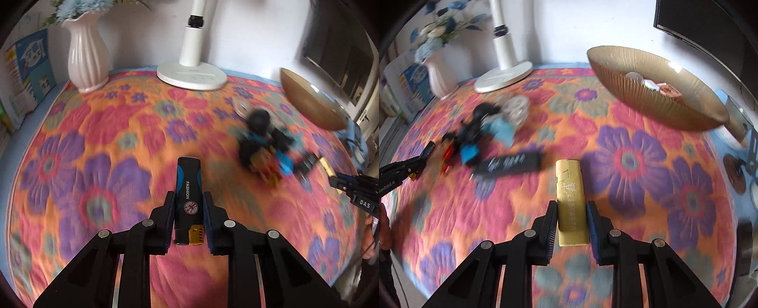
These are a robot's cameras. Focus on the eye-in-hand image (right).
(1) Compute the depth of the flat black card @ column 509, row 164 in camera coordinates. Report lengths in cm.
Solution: 14.0 cm
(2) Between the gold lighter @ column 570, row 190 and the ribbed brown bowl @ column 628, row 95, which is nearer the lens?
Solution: the gold lighter
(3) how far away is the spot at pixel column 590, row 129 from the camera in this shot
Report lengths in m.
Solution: 0.178 m
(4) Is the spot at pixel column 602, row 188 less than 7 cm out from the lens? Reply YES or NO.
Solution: NO
